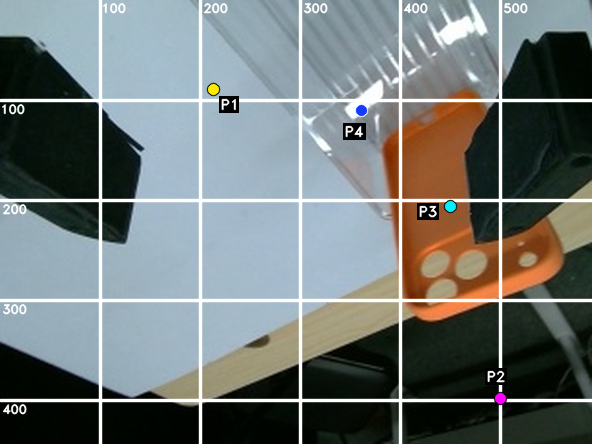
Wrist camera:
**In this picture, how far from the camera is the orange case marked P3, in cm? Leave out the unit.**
22.0

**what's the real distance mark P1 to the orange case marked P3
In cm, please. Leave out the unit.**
18.1

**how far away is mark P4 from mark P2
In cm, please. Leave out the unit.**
192.8

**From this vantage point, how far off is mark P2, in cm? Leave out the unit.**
175.0

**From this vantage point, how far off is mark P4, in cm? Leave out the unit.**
28.3

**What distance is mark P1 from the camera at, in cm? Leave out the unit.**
28.8

